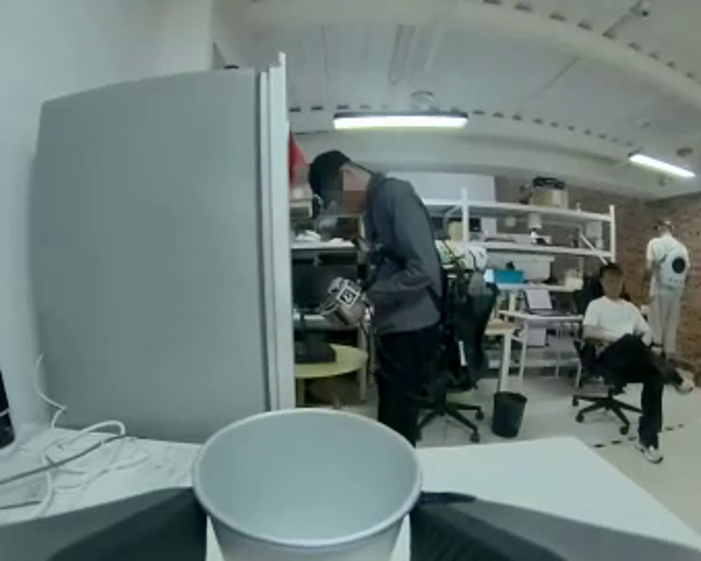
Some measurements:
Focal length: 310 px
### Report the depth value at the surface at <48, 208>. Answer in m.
0.493

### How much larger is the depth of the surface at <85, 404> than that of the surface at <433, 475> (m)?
0.075

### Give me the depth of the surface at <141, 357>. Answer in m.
0.533

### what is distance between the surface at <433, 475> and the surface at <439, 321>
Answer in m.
0.873

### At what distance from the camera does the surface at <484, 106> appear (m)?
3.296

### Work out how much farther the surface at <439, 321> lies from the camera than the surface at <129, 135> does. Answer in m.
0.723

